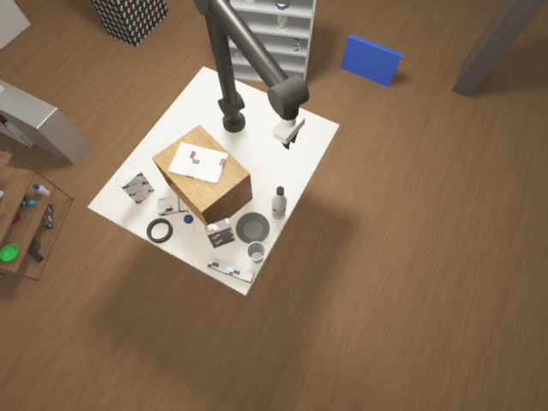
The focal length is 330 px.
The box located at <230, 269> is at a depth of 1.27 m.
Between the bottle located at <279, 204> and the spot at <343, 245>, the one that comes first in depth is the bottle located at <279, 204>.
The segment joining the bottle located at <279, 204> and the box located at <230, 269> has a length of 0.31 m.
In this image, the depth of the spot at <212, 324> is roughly 1.86 m.
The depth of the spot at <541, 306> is 1.92 m.
